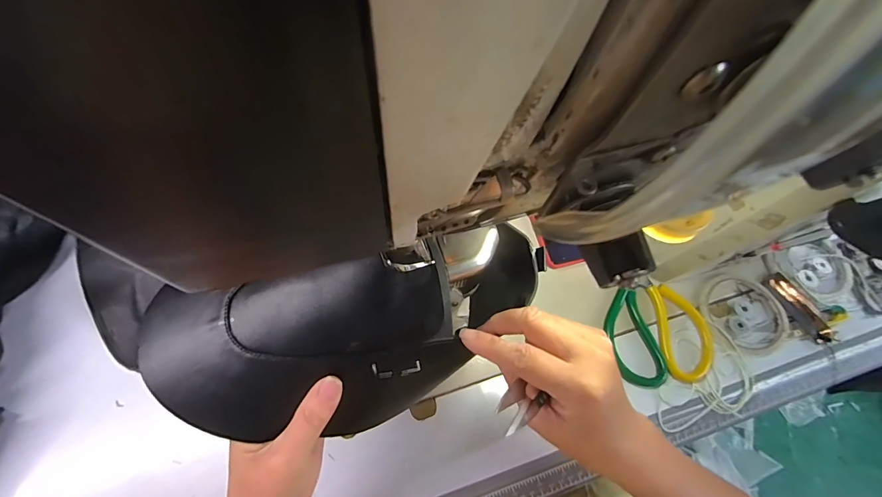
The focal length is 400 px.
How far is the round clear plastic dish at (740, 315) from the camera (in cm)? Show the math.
Edge pixels: (710, 278), (779, 346)
True size ~ 10.7 cm
Size in pixels = sqrt((779 - 710)**2 + (346 - 278)**2) = 97 px
Distance = focal length * true size / size in pixels = 400 * 10.7 / 97 = 44.1 cm
